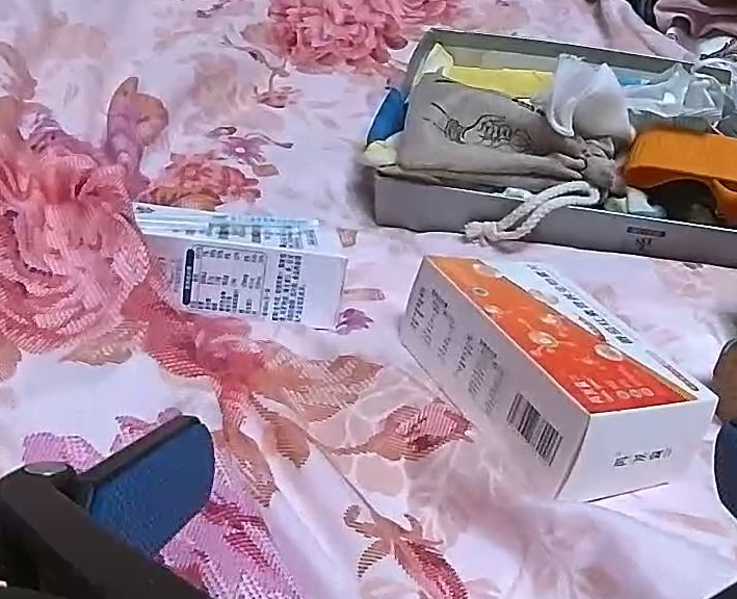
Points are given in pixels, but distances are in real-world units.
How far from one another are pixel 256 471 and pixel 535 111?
0.986 ft

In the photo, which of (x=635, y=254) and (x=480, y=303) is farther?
(x=635, y=254)

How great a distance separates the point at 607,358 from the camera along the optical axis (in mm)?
299

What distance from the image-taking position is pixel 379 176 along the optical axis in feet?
1.516

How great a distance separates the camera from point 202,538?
220 mm

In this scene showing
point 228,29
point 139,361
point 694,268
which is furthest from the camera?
point 228,29

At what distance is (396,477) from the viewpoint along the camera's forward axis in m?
0.271

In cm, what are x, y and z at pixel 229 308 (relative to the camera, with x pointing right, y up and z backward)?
(-6.4, -0.5, -35.6)

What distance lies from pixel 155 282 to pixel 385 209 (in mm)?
206

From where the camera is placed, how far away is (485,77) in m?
0.637

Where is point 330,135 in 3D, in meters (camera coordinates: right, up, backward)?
(-0.029, 0.117, -0.553)

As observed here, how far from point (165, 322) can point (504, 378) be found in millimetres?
129

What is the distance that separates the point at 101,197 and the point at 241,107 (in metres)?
0.254

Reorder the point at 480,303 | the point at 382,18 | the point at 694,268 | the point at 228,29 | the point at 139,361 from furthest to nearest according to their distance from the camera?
1. the point at 382,18
2. the point at 228,29
3. the point at 694,268
4. the point at 480,303
5. the point at 139,361

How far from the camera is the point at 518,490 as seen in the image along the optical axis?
262mm

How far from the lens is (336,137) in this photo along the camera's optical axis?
550mm

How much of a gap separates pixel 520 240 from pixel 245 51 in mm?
286

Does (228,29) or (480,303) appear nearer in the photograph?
(480,303)

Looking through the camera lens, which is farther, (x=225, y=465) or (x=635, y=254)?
(x=635, y=254)

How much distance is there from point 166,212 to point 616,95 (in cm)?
27.9

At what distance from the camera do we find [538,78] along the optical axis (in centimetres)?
63.9

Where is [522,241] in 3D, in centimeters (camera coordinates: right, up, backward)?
(9.1, 3.4, -45.4)

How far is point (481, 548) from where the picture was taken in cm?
25.0
